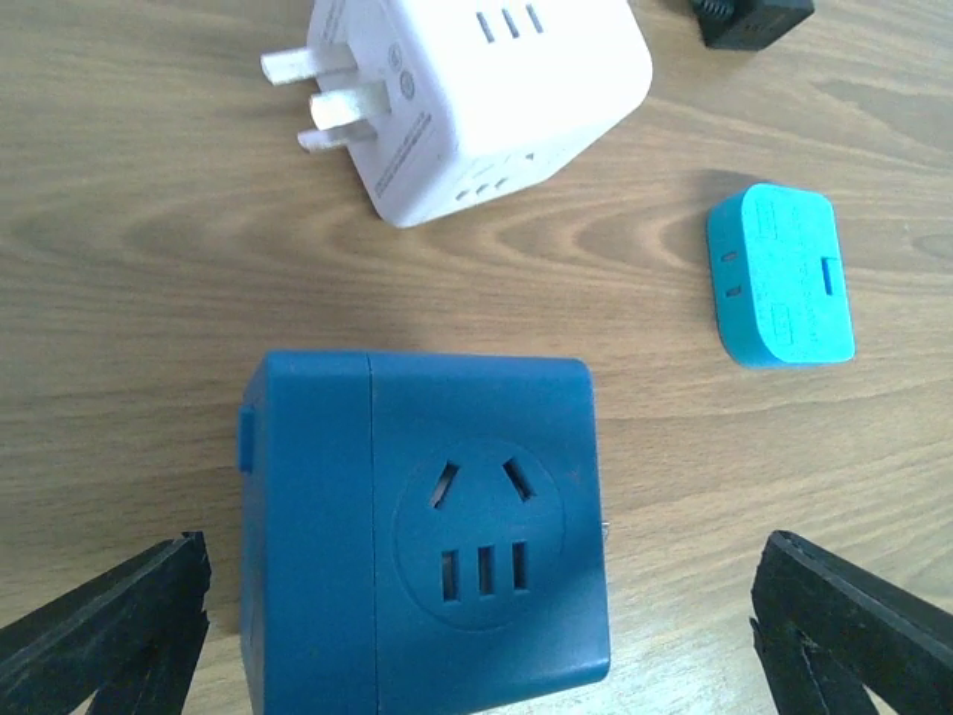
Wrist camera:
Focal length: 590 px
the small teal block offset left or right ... Right by 11 centimetres.
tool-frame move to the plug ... Left by 1 centimetre / up by 1 centimetre / back by 0 centimetres.
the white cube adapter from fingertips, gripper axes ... Left by 0 centimetres / up by 7 centimetres / forward by 5 centimetres.
